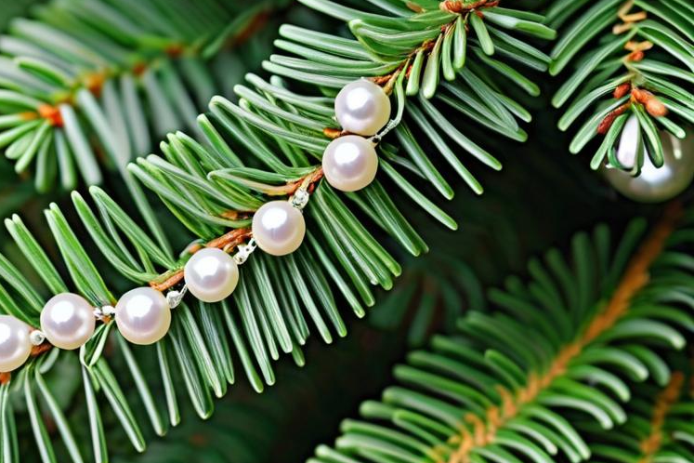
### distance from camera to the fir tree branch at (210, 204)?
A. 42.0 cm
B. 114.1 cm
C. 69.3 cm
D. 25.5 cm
D. 25.5 cm

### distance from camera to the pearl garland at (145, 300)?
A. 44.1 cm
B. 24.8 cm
B. 24.8 cm

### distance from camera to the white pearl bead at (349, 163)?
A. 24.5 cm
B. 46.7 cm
A. 24.5 cm

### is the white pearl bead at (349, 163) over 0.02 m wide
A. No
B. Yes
A. No

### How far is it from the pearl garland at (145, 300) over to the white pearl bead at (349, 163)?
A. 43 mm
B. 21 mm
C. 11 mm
A. 43 mm

